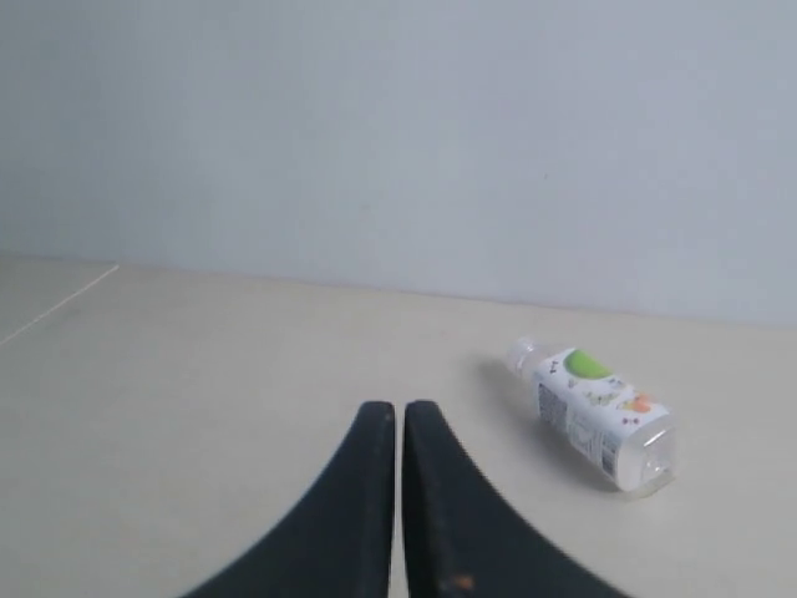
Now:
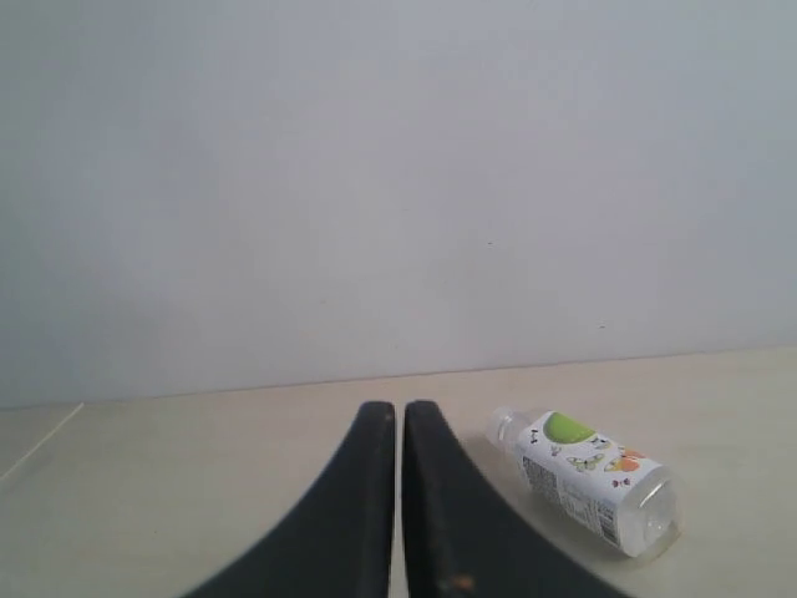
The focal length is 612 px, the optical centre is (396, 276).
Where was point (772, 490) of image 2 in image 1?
[771, 457]
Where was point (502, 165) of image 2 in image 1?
[577, 100]
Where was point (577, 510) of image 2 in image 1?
[581, 439]
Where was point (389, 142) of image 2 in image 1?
[467, 57]
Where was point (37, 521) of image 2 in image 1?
[67, 362]
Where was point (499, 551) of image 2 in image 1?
on the gripper
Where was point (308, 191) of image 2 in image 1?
[375, 94]
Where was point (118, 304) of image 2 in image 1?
[168, 175]
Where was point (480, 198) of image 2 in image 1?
[546, 131]
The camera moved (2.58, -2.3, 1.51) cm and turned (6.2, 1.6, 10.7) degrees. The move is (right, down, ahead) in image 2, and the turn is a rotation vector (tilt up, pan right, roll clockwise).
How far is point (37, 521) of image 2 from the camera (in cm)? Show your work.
Same point in image 1: (67, 362)
Lens distortion: small
Without the rotation = (67, 362) rotated by (-6.2, -1.6, -10.7) degrees = (64, 497)
Shift in x = 64 - 37 = 27 px
Pixels from centre = 64 - 396 = -332 px
Depth = (focal length * move right - pixels from centre * move ahead) / shift = (612 * 2.58 - (-332) * 1.51) / 27 = (1578.96 - (-501.32)) / 27 = 2080.28 / 27 = 77.0 cm
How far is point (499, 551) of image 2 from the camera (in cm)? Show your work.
Same point in image 1: it moves with the camera, so can't triangulate
Estimated depth: about 7.0 cm
